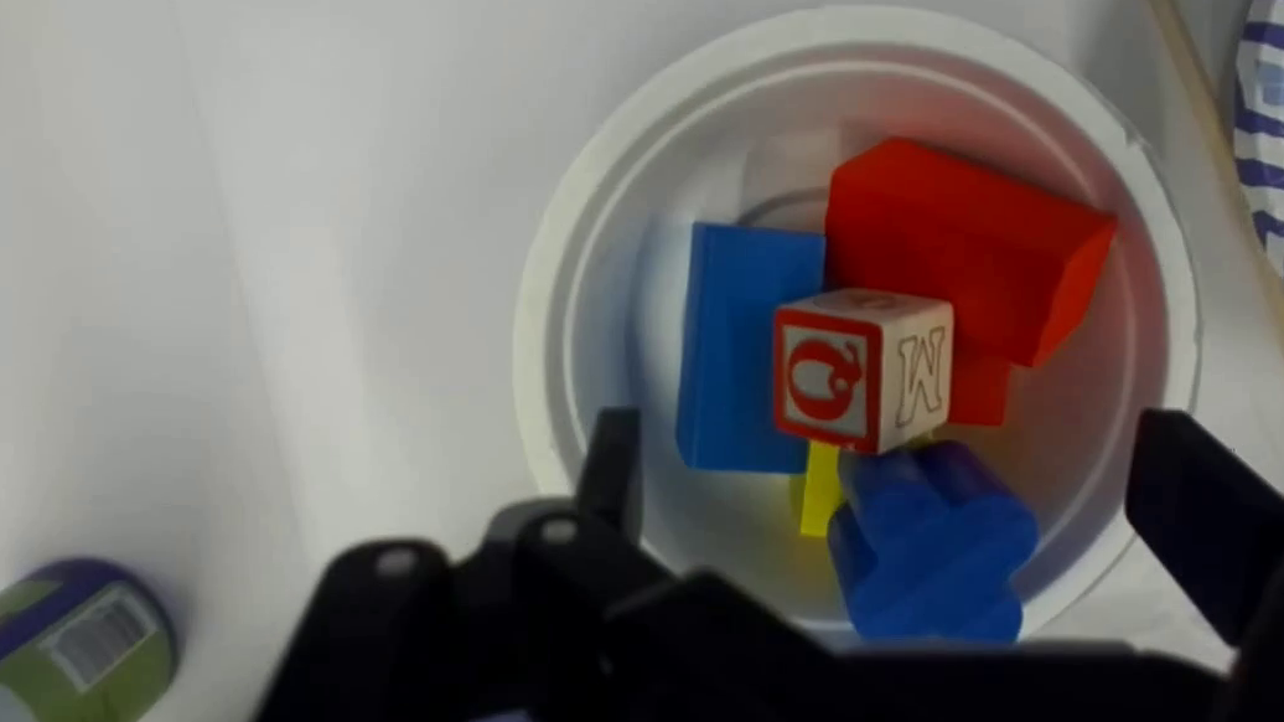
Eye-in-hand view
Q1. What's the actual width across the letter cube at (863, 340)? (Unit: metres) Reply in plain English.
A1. My estimate is 0.04 meters.

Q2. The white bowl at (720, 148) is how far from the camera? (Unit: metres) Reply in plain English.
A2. Estimated at 0.24 meters.

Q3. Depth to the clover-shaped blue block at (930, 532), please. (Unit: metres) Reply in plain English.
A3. Approximately 0.19 meters.

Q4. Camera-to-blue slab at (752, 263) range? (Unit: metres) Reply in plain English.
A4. Estimated at 0.23 meters.

